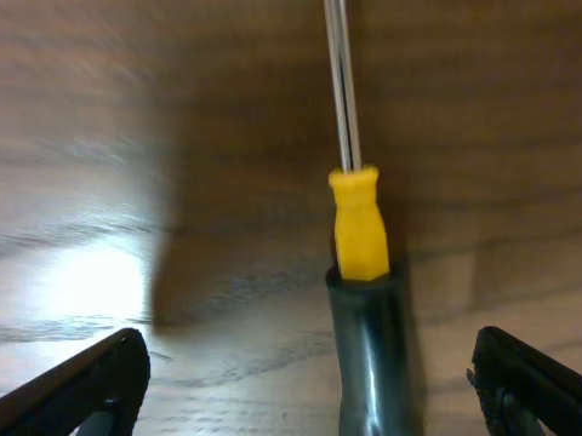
### Need depth of pixel (397, 314) from the camera.
a. 7.2 inches
b. 3.7 inches
b

### what depth is pixel (144, 53) at
a. 6.6 inches
b. 0.8 inches
c. 1.7 inches
d. 3.3 inches
d

### Is pixel (353, 53) in excess of 2.3 inches from the lens?
a. Yes
b. No
a

### How far away does pixel (157, 101) sit from the point where this was shot?
a. 4.9 inches
b. 3.4 inches
b

### If you stretched a string from pixel (154, 118) straight to pixel (144, 53), how long would it be?
0.5 inches

### Give me the depth of pixel (420, 162).
a. 3.7 inches
b. 7.9 inches
c. 1.7 inches
a

